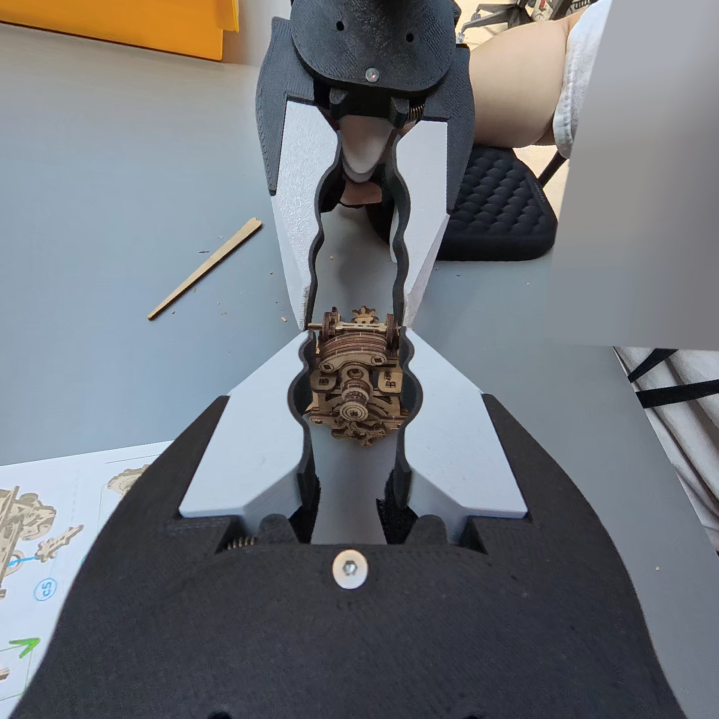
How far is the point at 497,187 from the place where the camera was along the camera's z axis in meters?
0.279

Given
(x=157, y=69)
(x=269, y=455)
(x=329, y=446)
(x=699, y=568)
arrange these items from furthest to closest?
1. (x=157, y=69)
2. (x=699, y=568)
3. (x=329, y=446)
4. (x=269, y=455)

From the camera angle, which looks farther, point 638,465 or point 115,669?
point 638,465

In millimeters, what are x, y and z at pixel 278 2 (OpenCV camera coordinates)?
(-94, -414, 350)

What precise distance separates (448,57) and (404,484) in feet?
0.584

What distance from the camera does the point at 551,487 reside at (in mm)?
67

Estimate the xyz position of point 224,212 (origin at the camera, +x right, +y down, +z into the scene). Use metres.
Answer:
(-0.101, -0.110, 0.226)

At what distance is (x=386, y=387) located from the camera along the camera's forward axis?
0.146 metres

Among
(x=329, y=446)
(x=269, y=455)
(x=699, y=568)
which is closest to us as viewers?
(x=269, y=455)

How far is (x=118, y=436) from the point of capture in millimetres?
158

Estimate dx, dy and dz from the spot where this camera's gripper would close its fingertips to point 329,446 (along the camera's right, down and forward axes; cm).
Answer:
(-1.7, 6.6, 2.7)

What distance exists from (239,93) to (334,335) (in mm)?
284

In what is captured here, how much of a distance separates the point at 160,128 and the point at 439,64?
230 millimetres

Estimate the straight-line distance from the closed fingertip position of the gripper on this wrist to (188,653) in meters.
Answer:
0.126

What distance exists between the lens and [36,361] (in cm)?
16.3

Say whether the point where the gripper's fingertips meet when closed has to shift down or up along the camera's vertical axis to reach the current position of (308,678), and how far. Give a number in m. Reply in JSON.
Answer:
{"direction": "down", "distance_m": 0.056}

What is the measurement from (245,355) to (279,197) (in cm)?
9.5

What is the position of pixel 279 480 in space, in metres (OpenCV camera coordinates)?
(-0.018, 0.027, 0.068)

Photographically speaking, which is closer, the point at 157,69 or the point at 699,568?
the point at 699,568

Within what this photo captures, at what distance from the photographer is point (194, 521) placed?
0.061m

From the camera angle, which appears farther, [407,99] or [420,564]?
[407,99]

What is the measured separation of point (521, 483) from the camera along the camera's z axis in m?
0.068

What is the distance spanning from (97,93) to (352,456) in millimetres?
346

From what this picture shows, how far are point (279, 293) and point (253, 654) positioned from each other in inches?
7.64

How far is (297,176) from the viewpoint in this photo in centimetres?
13.8

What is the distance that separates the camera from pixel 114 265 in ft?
0.631

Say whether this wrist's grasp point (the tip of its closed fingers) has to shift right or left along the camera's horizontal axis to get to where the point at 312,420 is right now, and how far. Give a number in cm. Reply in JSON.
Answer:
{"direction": "left", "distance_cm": 2.4}
